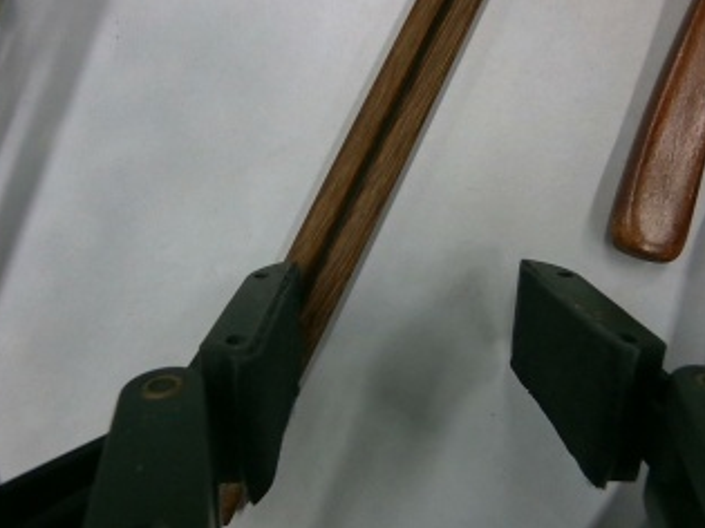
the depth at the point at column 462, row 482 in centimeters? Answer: 11.3 cm
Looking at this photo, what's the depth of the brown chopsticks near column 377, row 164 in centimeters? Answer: 11.1 cm
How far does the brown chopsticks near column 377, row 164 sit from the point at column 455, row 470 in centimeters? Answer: 7.4 cm
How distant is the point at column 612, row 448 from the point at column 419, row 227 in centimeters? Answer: 6.2 cm
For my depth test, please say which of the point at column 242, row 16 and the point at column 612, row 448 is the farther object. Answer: The point at column 242, row 16
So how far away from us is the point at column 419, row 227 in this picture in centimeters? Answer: 11.3 cm
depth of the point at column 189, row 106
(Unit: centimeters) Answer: 11.6 cm
